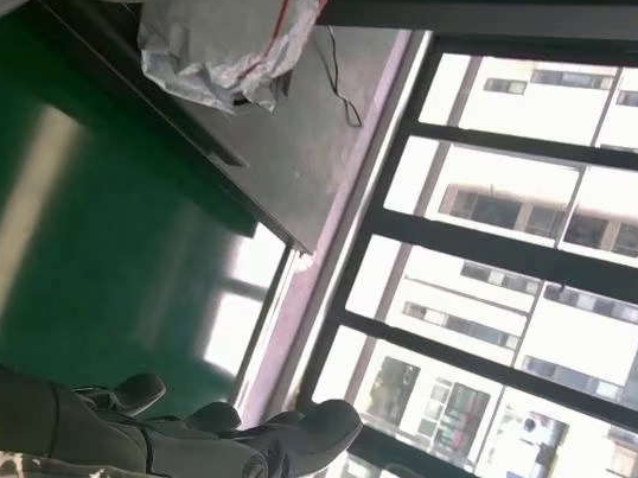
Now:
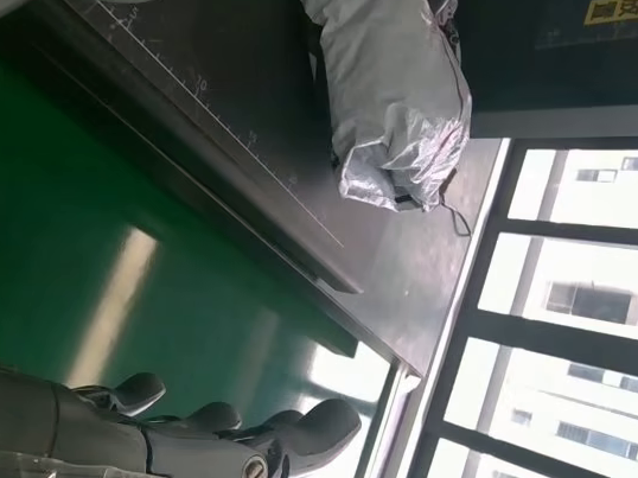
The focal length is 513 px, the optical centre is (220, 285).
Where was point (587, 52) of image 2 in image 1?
out of view
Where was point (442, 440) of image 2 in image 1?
[342, 327]
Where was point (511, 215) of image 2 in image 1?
[422, 118]
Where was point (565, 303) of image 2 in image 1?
[465, 208]
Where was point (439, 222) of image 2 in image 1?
[331, 110]
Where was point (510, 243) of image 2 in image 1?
[419, 146]
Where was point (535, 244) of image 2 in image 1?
[442, 149]
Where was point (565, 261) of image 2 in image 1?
[467, 167]
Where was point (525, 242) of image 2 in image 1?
[434, 146]
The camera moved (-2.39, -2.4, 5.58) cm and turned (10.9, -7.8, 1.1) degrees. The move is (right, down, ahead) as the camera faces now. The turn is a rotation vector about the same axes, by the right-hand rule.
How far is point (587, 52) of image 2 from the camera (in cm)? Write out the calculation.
In image 1: out of view, so can't triangulate
Depth by eye ~ 31.0 cm
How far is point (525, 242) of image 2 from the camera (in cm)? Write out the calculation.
In image 1: (434, 146)
Lens distortion: small
Without the rotation = (434, 146) rotated by (-10.9, 7.8, -1.1) degrees = (510, 236)
Parallax in x = 510 - 525 = -15 px
Pixels from centre = 510 - 220 = 290 px
Depth = (focal length * move right - pixels from centre * move ahead) / parallax = (513 * (-2.39) - 290 * 5.58) / (-15) = (-1226.07 - 1618.2) / (-15) = -2844.27 / (-15) = 189.6 cm
